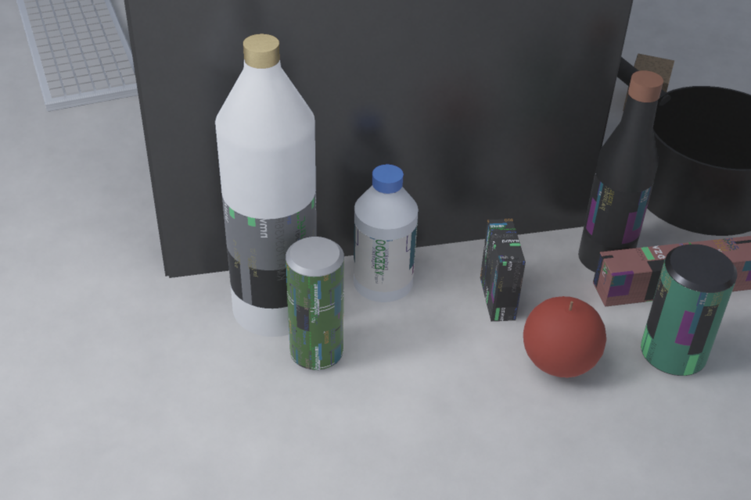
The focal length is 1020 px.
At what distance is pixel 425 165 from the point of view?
106.6 cm

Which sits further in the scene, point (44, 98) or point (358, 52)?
point (44, 98)

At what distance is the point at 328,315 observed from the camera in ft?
3.115

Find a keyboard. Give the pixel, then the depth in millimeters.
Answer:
(78, 51), 1401 millimeters

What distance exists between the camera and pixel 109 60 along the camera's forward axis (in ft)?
4.549

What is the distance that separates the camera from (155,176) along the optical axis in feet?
3.290

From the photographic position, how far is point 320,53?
95.2 cm

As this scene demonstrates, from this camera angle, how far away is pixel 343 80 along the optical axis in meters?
0.976

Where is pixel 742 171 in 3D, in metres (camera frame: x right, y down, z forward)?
(0.396, -0.085, 1.106)

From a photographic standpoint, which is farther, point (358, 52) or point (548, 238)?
point (548, 238)

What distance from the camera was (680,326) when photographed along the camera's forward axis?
961 mm

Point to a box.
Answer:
[502, 269]

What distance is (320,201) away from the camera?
1068 mm

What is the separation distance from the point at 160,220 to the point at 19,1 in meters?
0.652

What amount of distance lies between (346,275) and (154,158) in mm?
245

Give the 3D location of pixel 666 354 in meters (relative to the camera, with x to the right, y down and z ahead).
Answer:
(0.281, 0.101, 0.991)

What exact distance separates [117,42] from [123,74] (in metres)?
0.086

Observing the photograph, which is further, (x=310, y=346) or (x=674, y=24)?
(x=674, y=24)

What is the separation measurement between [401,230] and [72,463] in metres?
0.377
